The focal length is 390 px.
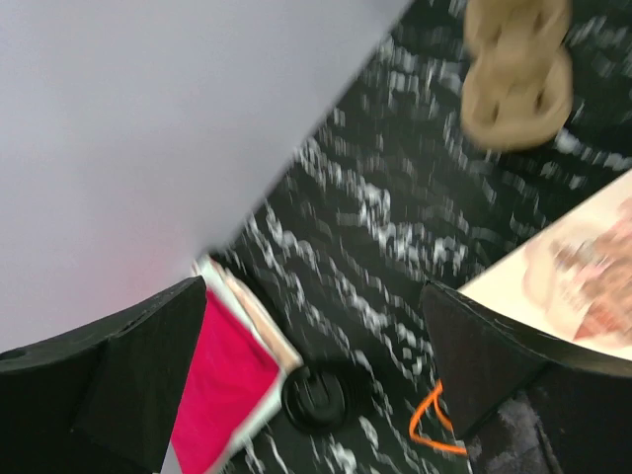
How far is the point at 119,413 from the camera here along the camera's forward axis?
0.09 metres

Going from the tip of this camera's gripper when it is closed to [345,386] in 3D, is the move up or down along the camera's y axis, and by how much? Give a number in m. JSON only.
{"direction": "down", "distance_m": 0.150}

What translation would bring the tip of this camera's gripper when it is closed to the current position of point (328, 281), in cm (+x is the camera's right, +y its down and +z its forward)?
(1.8, 4.3, 43.8)

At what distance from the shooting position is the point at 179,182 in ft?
1.91

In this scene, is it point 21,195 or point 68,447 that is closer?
point 68,447

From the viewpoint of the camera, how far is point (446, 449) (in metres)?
0.44

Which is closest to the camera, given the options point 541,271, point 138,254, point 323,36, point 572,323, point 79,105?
point 572,323

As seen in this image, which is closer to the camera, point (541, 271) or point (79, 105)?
point (541, 271)

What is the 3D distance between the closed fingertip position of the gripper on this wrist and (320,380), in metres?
0.35

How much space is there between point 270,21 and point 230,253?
15.42 inches

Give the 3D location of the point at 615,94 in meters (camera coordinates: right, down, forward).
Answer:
(0.339, -0.167, 0.433)

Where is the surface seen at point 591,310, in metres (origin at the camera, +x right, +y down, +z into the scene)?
(0.218, 0.056, 0.304)

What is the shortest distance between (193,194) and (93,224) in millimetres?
148

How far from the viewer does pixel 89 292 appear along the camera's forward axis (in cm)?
60.4

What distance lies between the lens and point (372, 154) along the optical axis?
0.60 metres

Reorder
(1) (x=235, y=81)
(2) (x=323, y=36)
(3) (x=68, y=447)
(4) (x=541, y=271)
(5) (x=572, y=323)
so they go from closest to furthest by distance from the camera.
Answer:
(3) (x=68, y=447) → (5) (x=572, y=323) → (4) (x=541, y=271) → (1) (x=235, y=81) → (2) (x=323, y=36)

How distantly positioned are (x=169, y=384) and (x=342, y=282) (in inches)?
18.30

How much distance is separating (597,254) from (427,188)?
0.25 metres

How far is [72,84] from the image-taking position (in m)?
0.42

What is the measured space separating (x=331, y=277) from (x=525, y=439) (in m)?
0.51

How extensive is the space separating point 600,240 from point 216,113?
48.1 centimetres

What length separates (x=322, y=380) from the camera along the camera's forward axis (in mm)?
462

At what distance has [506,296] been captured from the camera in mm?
342

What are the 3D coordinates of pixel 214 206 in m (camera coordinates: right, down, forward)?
(-0.174, -0.057, 0.652)

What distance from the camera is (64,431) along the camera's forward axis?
0.223ft

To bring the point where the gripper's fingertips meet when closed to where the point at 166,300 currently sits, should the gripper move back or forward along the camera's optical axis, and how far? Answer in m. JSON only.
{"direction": "back", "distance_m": 0.036}

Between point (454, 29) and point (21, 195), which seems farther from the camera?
point (454, 29)
